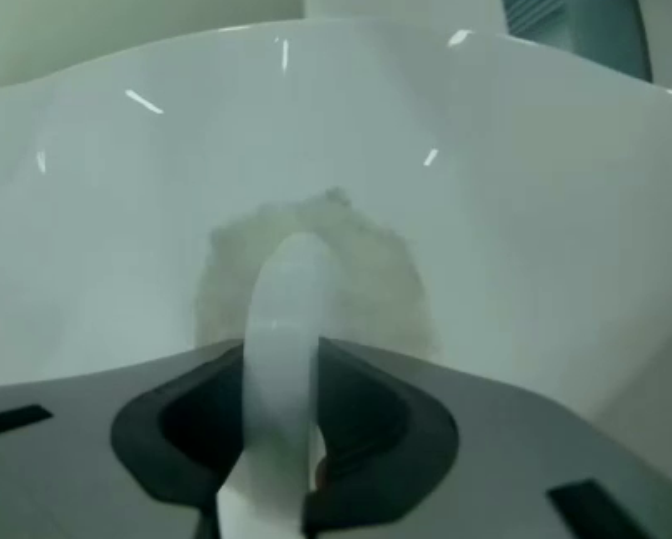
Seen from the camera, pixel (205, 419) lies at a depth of 0.071 m.
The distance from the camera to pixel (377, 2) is 0.162 m.
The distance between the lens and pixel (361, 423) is 0.082 m.
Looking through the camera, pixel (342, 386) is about 0.090 m away.
